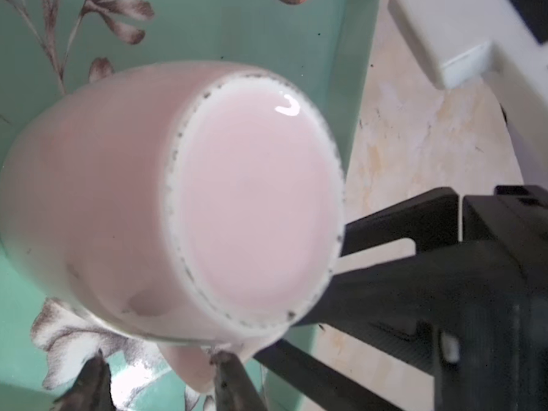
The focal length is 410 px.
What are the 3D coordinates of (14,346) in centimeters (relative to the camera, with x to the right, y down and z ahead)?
(-9.8, 5.1, 14.2)

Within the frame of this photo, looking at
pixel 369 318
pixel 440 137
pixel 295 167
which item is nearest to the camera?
pixel 295 167

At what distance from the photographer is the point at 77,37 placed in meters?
0.155

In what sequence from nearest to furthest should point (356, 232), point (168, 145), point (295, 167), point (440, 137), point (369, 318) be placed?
point (168, 145)
point (295, 167)
point (369, 318)
point (356, 232)
point (440, 137)

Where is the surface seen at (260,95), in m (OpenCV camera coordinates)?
(-0.003, -0.022, 0.089)

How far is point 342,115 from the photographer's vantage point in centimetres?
26.8

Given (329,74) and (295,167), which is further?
(329,74)

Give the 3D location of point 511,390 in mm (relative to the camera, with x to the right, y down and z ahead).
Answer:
(50, 37, 116)

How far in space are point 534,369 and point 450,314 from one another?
17 millimetres

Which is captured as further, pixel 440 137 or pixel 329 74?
pixel 440 137

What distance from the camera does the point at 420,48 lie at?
124 mm

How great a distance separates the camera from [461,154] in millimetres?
396

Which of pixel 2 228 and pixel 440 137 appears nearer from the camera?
pixel 2 228

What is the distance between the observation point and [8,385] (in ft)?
0.463

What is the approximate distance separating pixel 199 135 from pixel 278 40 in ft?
0.596

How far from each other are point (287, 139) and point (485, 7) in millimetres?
64

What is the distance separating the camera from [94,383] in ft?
0.281

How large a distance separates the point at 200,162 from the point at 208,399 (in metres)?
0.158

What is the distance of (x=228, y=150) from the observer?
0.280 ft

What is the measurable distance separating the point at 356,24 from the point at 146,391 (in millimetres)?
242

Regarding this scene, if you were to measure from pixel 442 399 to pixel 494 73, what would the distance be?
8.2cm

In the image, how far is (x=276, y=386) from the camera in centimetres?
23.0

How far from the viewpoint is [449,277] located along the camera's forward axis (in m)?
0.118
